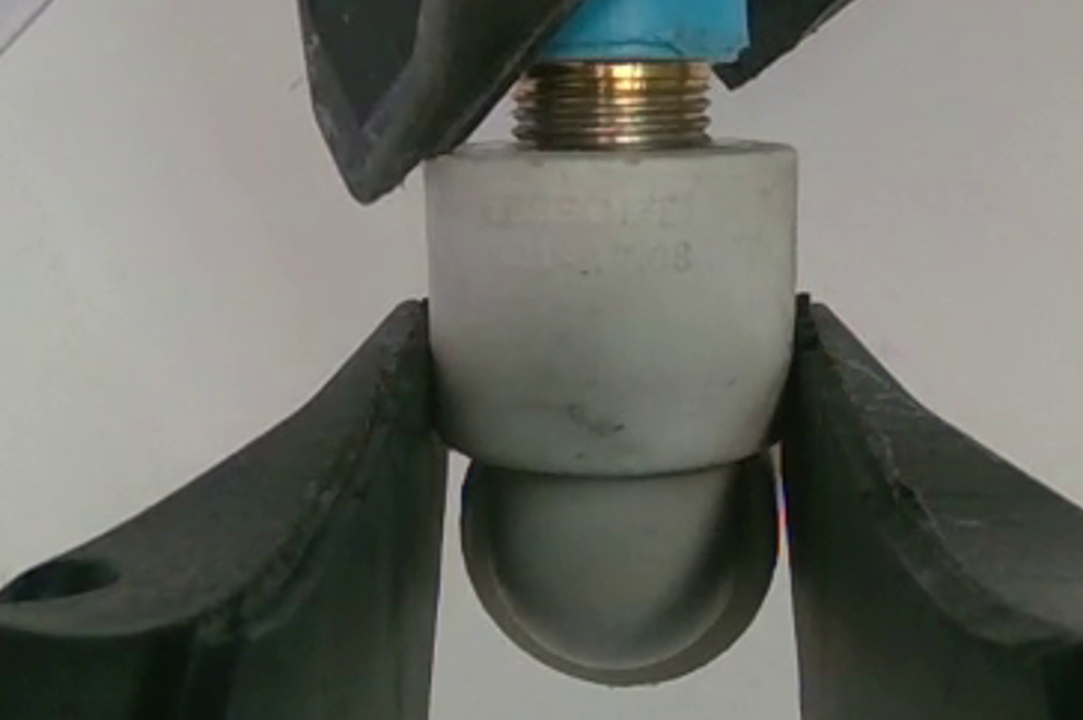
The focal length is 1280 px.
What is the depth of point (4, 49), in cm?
64.0
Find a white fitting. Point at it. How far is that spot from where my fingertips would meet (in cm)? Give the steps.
Where the fingertips would meet: pixel (621, 333), depth: about 14.9 cm
White fitting: pixel (605, 251), depth: about 11.9 cm
Ahead = object depth - fingertip depth = 11.9 - 14.9 = -3.0 cm
Right of the fingertips: about -0.1 cm
Down from the fingertips: about -1.1 cm
Straight-line distance = sqrt(ahead^2 + right^2 + down^2) = sqrt((-3.0)^2 + (-0.1)^2 + (-1.1)^2) = 3.2 cm
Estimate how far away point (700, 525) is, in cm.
12.1
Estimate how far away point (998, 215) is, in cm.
37.0
